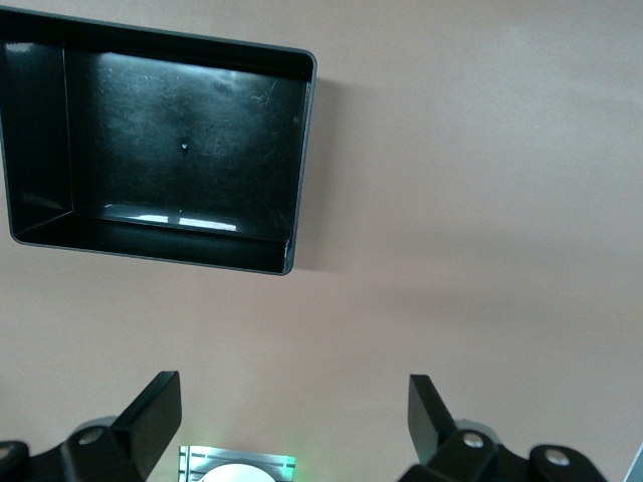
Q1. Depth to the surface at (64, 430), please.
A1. About 635 mm.

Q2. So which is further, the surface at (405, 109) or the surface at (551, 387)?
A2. The surface at (551, 387) is farther.

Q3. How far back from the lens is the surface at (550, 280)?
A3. The surface at (550, 280) sits about 564 mm away.

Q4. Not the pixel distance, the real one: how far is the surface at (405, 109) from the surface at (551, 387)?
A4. 492 mm or so.

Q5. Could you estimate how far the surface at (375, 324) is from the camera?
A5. Roughly 583 mm from the viewpoint.

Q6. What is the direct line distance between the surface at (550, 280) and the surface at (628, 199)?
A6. approx 150 mm

